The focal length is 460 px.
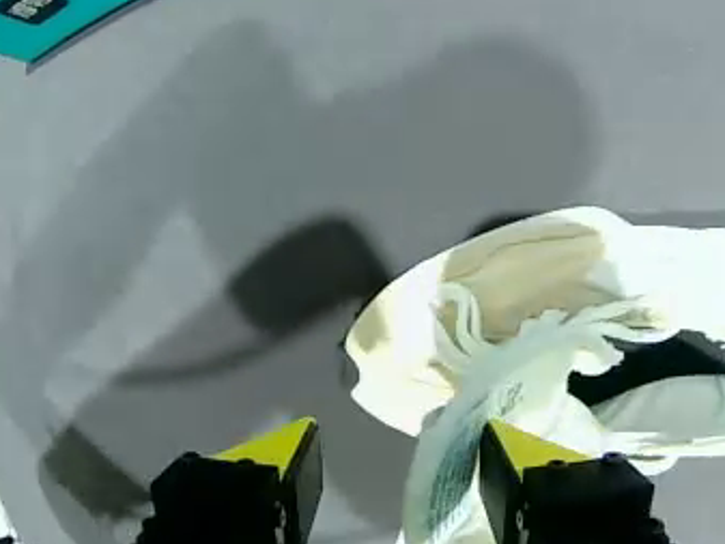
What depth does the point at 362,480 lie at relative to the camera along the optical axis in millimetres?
267

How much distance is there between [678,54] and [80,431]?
54.6cm

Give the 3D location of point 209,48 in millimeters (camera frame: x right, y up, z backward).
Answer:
(-108, 149, -272)

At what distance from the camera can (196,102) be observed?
0.911 ft

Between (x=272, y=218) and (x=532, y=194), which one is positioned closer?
(x=532, y=194)

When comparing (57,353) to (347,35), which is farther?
(57,353)

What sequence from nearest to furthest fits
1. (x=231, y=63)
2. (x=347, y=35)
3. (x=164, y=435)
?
1. (x=347, y=35)
2. (x=231, y=63)
3. (x=164, y=435)

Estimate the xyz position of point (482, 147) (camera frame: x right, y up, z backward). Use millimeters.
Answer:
(62, 65, -225)

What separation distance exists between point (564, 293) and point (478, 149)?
0.289ft

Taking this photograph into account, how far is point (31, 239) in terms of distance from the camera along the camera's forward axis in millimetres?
355

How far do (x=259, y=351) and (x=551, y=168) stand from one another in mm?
201

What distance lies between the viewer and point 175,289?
295 mm

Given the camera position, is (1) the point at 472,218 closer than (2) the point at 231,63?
Yes

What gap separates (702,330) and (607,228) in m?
0.073

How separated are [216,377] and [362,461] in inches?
4.36

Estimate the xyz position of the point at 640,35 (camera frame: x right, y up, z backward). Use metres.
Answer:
(0.147, 0.130, -0.189)

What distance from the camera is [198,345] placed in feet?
0.962

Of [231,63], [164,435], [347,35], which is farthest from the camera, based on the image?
[164,435]

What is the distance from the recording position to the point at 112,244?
313mm

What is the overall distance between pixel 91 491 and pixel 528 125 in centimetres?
49.7

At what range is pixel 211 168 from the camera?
0.910ft

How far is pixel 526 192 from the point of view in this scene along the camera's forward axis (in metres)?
0.220

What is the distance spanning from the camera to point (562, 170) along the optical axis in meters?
0.213
